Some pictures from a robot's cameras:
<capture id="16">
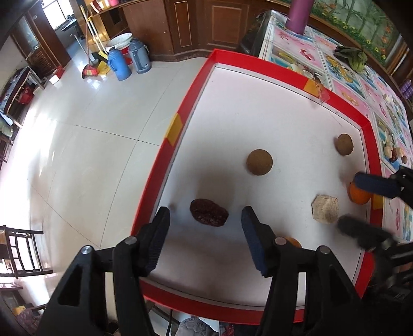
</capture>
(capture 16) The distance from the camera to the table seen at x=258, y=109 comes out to 15.8 cm.
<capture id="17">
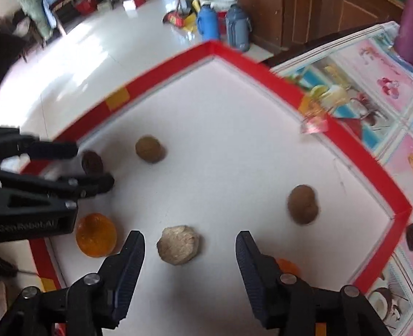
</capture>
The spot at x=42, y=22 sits 208.3 cm from the camera.
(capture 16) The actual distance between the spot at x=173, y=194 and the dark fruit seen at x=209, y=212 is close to 3.7 cm.
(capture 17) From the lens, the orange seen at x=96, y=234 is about 13.5 cm away.
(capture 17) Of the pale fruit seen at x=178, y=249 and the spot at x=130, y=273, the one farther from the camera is the pale fruit seen at x=178, y=249.
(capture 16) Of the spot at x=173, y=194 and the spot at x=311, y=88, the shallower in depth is the spot at x=173, y=194.
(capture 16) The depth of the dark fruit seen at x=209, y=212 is 11.5 cm.
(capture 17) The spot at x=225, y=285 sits 13.5 cm from the camera.
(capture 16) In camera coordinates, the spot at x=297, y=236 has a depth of 11.8 cm.
